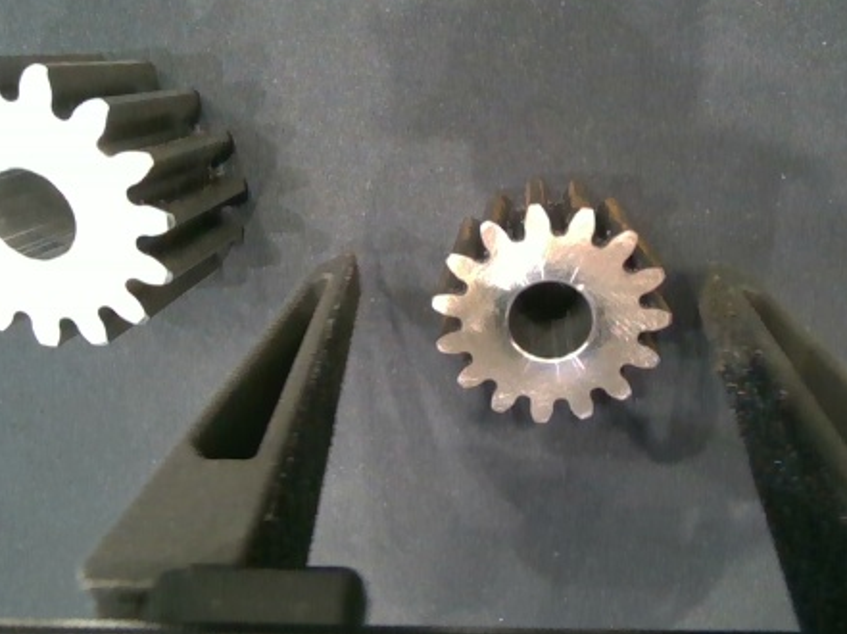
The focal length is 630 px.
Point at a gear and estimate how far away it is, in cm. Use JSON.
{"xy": [27, 164], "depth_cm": 10.3}
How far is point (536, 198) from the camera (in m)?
0.12
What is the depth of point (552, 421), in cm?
14.9
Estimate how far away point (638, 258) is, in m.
0.11
